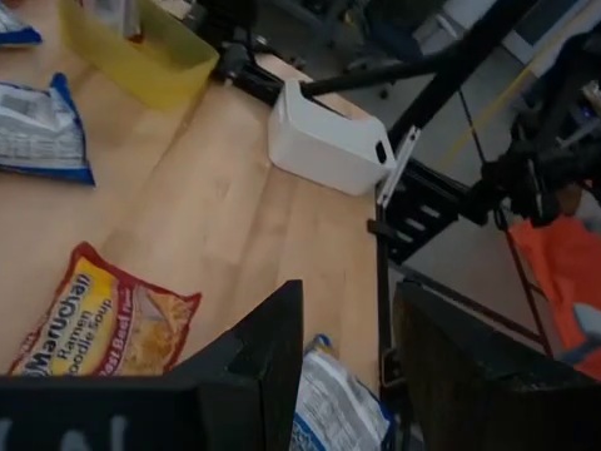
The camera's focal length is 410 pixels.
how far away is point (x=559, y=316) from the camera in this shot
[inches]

101.8 inches

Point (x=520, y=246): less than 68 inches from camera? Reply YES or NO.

NO

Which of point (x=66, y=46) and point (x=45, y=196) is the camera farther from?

point (x=66, y=46)

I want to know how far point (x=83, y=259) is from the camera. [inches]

13.9 inches

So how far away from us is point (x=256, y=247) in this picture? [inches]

20.1 inches

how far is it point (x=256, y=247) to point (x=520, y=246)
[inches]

125.2 inches

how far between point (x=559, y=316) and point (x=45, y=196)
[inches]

117.9 inches

